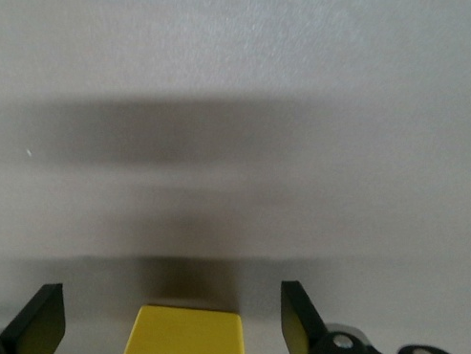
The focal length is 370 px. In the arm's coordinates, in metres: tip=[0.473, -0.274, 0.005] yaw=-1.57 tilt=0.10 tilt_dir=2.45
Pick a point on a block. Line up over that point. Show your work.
Block: at (181, 344)
Going straight down, the gripper lands at: (176, 272)
Offset right in the picture ~ 0.005 m
Offset up in the picture ~ -0.021 m
Picture right, in the arm's axes = (cos(yaw), sin(yaw)) = (cos(-1.57), sin(-1.57)) = (0.001, -1.000)
Picture up, in the arm's axes = (-sin(yaw), cos(yaw)) = (1.000, 0.001)
Move = offset right * picture right + offset up * picture up = 0.005 * (0.001, -1.000) + (-0.021) * (1.000, 0.001) = (-0.021, -0.005) m
New position = tip + move = (0.473, -0.274) + (-0.021, -0.005) = (0.452, -0.279) m
Length of the move = sqrt((-0.021)**2 + (-0.005)**2) = 0.022 m
Lined up to begin with (within 0.02 m)? 0.022 >= 0.02, so no
